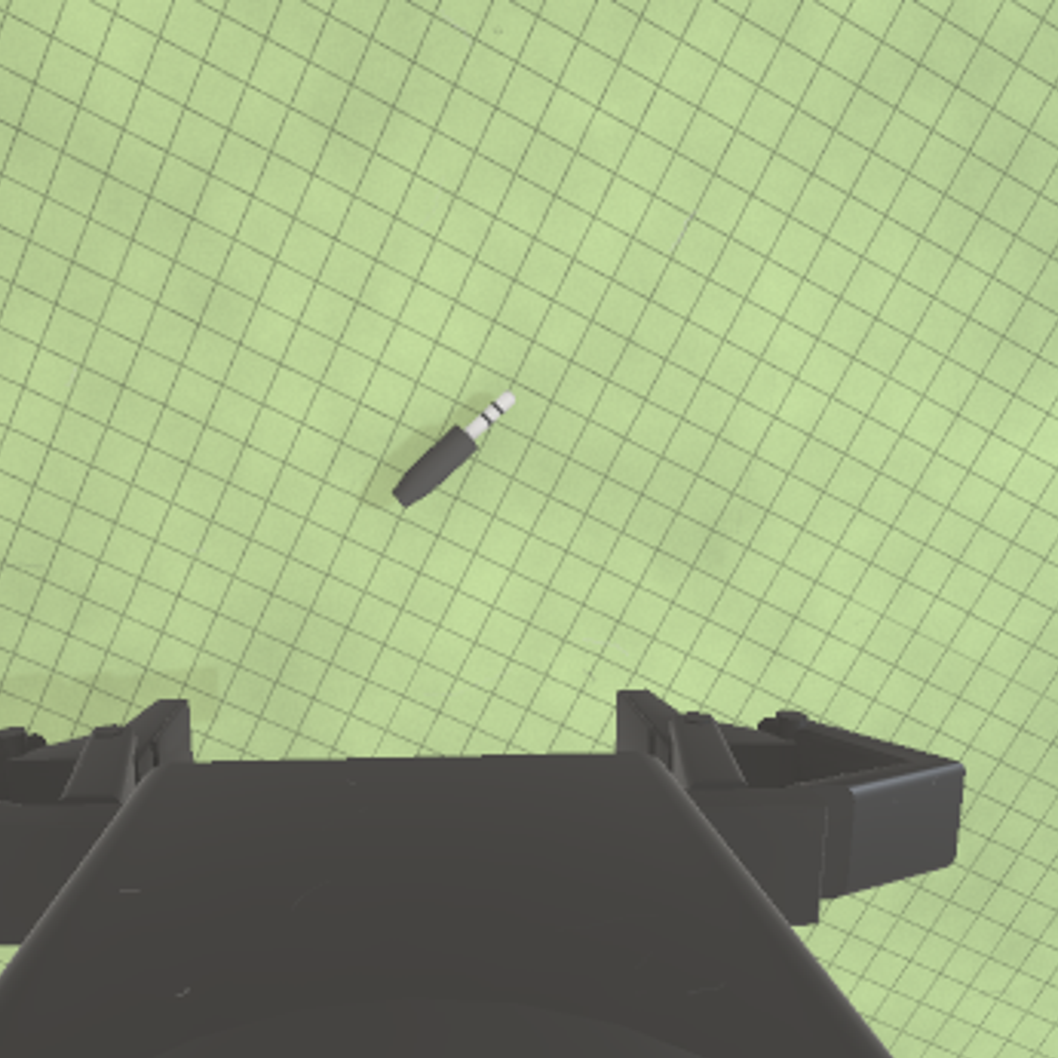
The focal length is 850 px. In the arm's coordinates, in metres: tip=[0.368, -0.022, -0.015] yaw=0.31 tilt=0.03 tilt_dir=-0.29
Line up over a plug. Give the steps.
Plug: pixel (449, 455)
Where the gripper would land: (397, 644)
Error right in the image ≈ 0.013 m
Error up in the image ≈ 0.046 m
Image right, in the arm's axes = (cos(yaw), sin(yaw)) = (cos(0.31), sin(0.31)) = (0.952, 0.305)
Image up, in the arm's axes = (-sin(yaw), cos(yaw)) = (-0.305, 0.952)
Move = error right × image right + error up × image up = 0.013 × (0.952, 0.305) + 0.046 × (-0.305, 0.952) = (-0.002, 0.048) m
Target = tip + move = (0.368, -0.022) + (-0.002, 0.048) = (0.366, 0.026) m
Distance to move = √((-0.002)² + 0.048²) = 0.048 m
Lined up before moving (within 0.02 m)? 0.048 ≥ 0.02, so no
